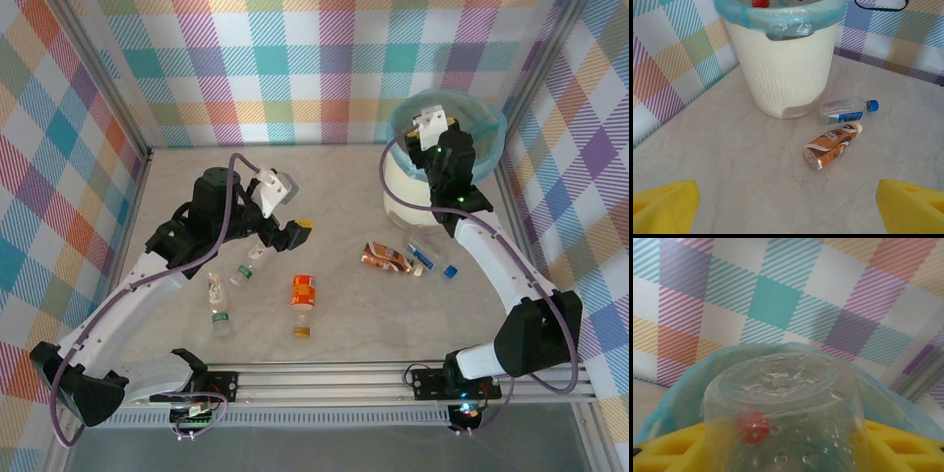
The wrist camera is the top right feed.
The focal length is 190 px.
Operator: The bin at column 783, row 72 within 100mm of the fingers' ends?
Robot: no
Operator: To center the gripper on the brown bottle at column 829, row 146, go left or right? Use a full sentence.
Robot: To center on the brown bottle at column 829, row 146, the arm must translate right.
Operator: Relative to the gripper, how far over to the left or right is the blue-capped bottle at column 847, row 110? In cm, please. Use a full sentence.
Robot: Compared with the fingertips, the blue-capped bottle at column 847, row 110 sits off to the side by 16cm to the right.
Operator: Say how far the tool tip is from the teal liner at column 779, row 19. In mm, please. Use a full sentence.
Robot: The Euclidean distance from the gripper fingertips to the teal liner at column 779, row 19 is 281mm.
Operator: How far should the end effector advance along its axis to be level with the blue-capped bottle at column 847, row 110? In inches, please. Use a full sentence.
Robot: Only counting the approach direction, the blue-capped bottle at column 847, row 110 is forward of the fingertip plane by 15in.
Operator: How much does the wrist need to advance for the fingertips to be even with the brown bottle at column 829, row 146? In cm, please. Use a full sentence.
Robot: The gripper's remaining advance to be level with the brown bottle at column 829, row 146 is 27cm.
